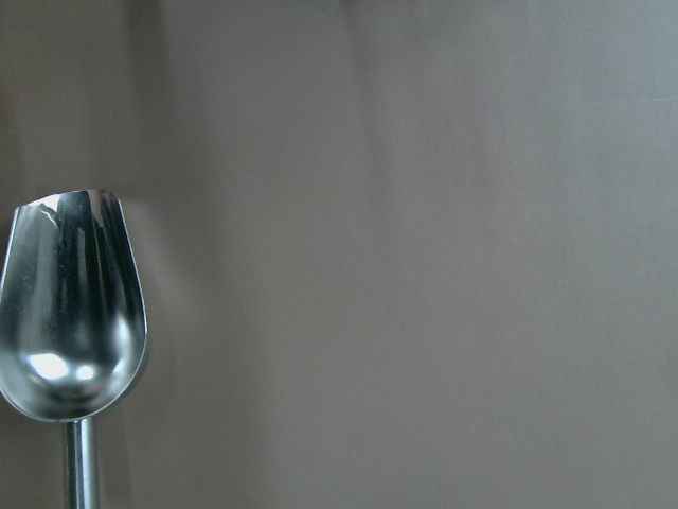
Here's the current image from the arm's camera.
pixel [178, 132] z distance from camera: 33.7 centimetres
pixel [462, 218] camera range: 33.7 centimetres
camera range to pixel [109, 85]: 33.7 centimetres
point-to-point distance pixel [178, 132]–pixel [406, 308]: 19.8 centimetres
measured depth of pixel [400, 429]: 33.9 centimetres
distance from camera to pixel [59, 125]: 33.7 centimetres
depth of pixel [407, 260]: 33.8 centimetres
